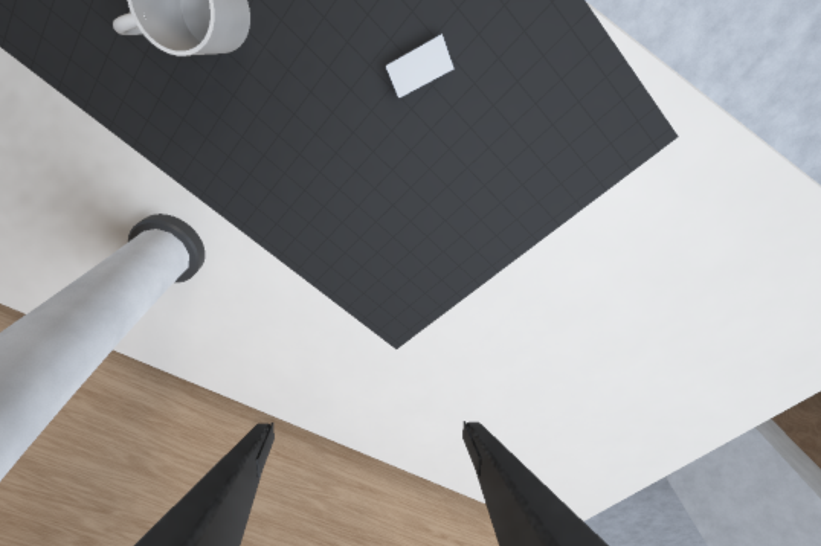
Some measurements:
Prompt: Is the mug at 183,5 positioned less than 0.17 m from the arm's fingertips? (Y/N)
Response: N.

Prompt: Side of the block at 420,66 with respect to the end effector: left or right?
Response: Right.

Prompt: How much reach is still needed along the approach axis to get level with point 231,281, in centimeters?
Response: Around 38.4 cm.

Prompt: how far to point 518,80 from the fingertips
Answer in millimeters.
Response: Around 371 mm.

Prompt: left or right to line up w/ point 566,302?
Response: Right.

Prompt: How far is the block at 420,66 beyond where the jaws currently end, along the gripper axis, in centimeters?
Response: Around 26.4 cm.

